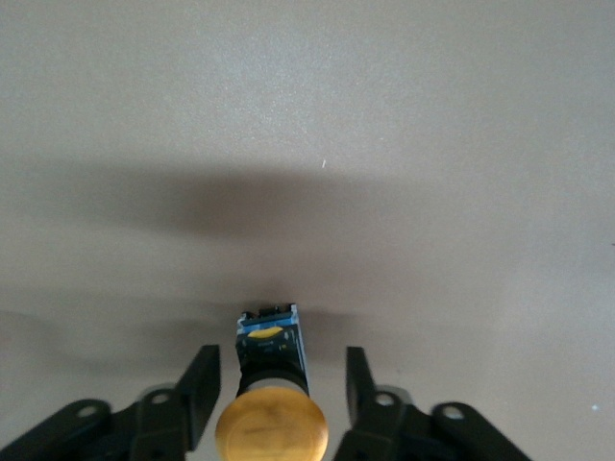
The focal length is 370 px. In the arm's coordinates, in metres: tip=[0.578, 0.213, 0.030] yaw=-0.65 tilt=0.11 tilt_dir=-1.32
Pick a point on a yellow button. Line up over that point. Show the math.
Yellow button: at (273, 424)
Going straight down, the gripper lands at: (285, 367)
Error right in the image ≈ -0.005 m
Error up in the image ≈ 0.006 m (as if seen from straight overhead; perspective puts the point's pixel below the landing spot)
Image right, in the arm's axes = (cos(yaw), sin(yaw)) = (cos(-0.65), sin(-0.65)) = (0.796, -0.605)
Image up, in the arm's axes = (-sin(yaw), cos(yaw)) = (0.605, 0.796)
Move = error right × image right + error up × image up = -0.005 × (0.796, -0.605) + 0.006 × (0.605, 0.796) = (0.000, 0.008) m
Target = tip + move = (0.578, 0.213) + (0.000, 0.008) = (0.578, 0.221) m
Distance to move = √(0.000² + 0.008²) = 0.008 m
Lined up before the move (within 0.02 m)? 0.008 < 0.02, so yes
